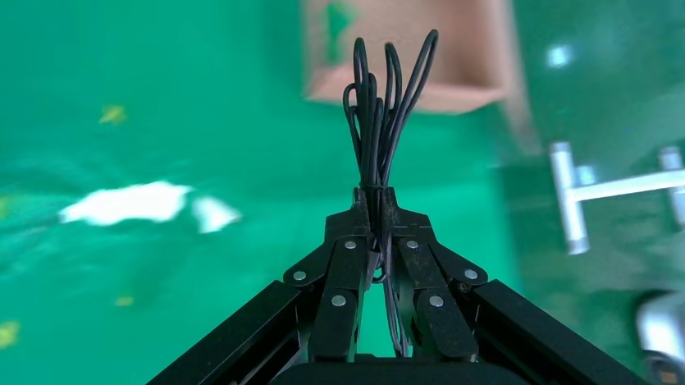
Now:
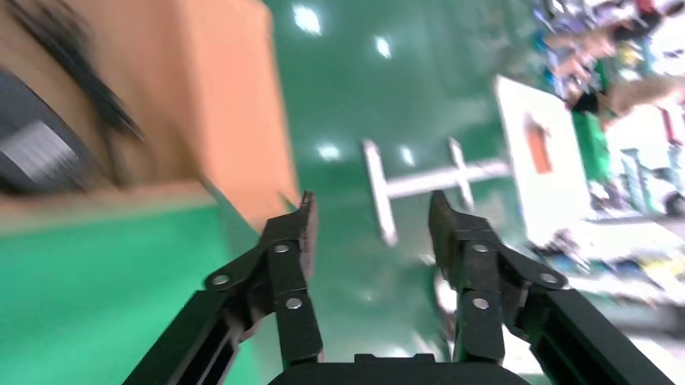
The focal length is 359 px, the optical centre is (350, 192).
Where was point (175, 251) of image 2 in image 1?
[461, 145]
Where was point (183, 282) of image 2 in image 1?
[465, 173]
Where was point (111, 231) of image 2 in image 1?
[420, 116]
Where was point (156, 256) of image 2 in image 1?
[448, 145]
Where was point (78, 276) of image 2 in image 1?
[400, 145]
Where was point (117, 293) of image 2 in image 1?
[423, 166]
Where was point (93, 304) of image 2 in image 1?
[409, 170]
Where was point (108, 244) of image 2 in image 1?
[418, 126]
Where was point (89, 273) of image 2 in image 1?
[407, 145]
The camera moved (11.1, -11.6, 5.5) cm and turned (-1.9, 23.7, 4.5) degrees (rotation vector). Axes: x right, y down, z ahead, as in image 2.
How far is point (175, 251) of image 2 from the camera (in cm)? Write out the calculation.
Same point in image 1: (461, 145)
Lens distortion: small
Without the rotation = (461, 145) rotated by (1.9, -23.7, -4.5) degrees = (305, 132)
Parallax in x = 305 - 175 = 130 px
Pixels from centre = 305 - 350 = -45 px
Depth = (focal length * move right - pixels from centre * move ahead) / parallax = (359 * 11.1 - (-45) * 5.5) / 130 = (3984.9 - (-247.5)) / 130 = 4232.4 / 130 = 32.6 cm
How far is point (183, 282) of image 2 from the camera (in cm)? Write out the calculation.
Same point in image 1: (465, 173)
Lens distortion: small
Without the rotation = (465, 173) rotated by (1.9, -23.7, -4.5) degrees = (311, 159)
Parallax in x = 311 - 183 = 128 px
Pixels from centre = 311 - 350 = -39 px
Depth = (focal length * move right - pixels from centre * move ahead) / parallax = (359 * 11.1 - (-39) * 5.5) / 128 = (3984.9 - (-214.5)) / 128 = 4199.4 / 128 = 32.8 cm
